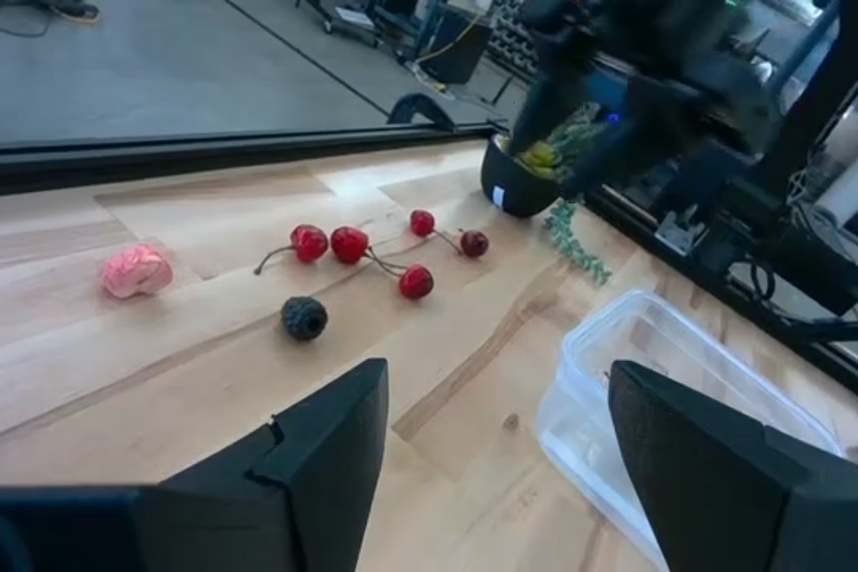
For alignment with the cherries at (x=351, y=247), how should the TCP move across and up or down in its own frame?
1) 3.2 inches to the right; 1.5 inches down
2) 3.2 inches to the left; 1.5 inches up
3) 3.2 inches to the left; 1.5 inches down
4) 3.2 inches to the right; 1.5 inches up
3
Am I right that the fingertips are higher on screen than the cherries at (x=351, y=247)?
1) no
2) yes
1
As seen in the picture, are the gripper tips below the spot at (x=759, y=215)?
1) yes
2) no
1
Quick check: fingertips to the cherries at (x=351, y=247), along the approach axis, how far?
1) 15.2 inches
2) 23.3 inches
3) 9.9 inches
3
